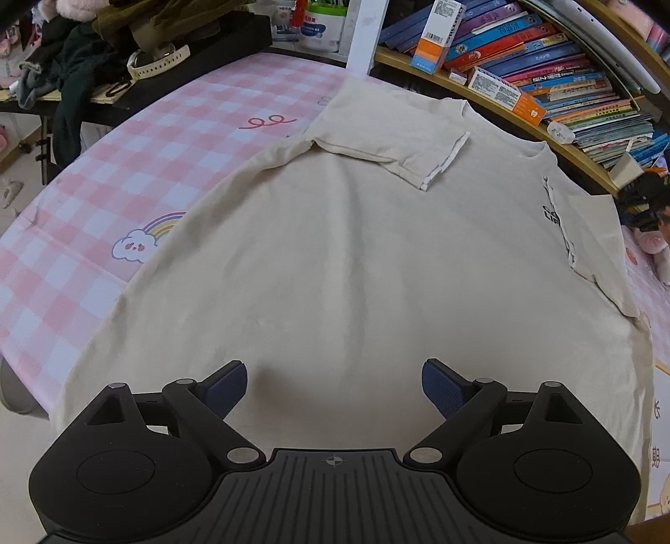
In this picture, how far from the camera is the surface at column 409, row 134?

About 33.3 centimetres.

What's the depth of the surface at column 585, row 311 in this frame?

About 24.7 centimetres.

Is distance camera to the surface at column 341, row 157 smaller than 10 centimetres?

No.

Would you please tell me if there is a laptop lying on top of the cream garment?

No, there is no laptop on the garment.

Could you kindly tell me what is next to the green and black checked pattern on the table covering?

The checks are actually pink and white; a cream garment lies on them.

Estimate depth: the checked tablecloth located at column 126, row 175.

About 22.9 centimetres.

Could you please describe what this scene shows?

A cream top is spread out on a table covered with a pink and white checked cloth, with its sleeves folded inward. Behind it is a shelf filled with books and a few small boxes, and a pile of dark clothes sits at the upper left. The dark gripper is visible along the bottom edge.

